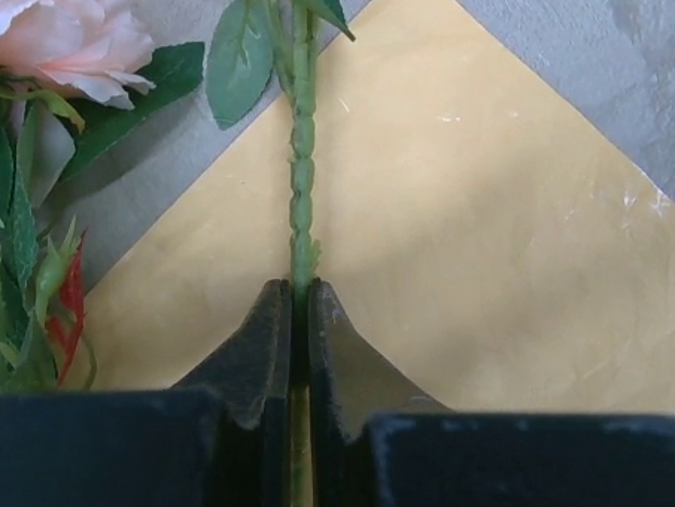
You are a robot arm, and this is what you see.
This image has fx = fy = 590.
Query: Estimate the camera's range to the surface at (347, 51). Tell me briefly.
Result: Estimated at 15.4 centimeters.
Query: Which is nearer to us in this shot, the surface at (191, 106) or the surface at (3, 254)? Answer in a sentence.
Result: The surface at (3, 254) is nearer the lens.
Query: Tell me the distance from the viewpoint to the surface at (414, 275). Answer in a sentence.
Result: Its depth is about 15.2 centimeters.
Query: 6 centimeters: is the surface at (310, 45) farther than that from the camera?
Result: yes
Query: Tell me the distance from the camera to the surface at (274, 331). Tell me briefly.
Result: Maybe 10.7 centimeters.
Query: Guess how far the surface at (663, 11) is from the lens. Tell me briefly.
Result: 15.6 centimeters, roughly.
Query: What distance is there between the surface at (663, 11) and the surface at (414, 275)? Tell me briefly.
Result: About 9.7 centimeters apart.
